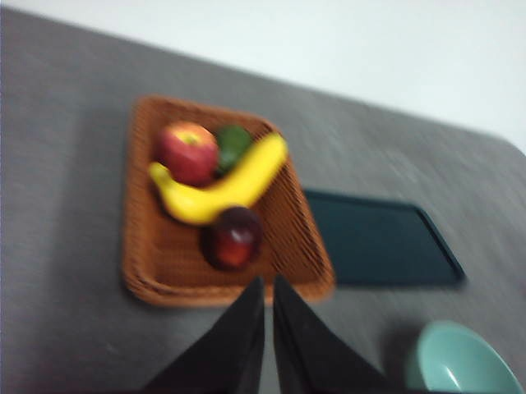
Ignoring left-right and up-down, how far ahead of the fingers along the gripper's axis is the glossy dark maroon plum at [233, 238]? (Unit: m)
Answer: About 0.211 metres.
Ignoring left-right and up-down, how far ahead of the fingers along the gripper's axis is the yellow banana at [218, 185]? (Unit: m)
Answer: About 0.290 metres.
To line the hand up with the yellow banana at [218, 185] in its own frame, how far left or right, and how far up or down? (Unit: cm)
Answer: The alignment correction needed for the yellow banana at [218, 185] in the gripper's own frame is 5.8 centimetres left and 6.2 centimetres down.
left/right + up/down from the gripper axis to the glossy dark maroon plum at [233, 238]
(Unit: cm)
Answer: It's 3.4 centimetres left and 8.9 centimetres down in the gripper's frame.
